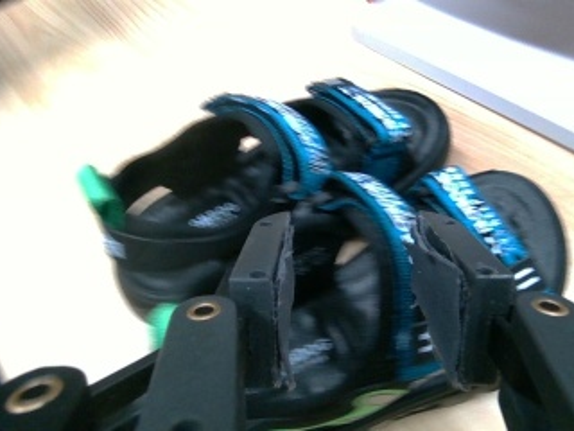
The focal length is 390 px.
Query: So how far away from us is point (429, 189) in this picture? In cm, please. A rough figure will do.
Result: 16 centimeters.
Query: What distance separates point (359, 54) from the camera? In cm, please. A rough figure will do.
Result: 29 centimeters.
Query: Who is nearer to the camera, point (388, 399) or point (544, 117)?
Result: Point (388, 399).
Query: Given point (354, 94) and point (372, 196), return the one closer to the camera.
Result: Point (372, 196).
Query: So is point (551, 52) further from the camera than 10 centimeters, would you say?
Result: Yes.
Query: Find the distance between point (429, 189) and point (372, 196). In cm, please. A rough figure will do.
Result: 4 centimeters.
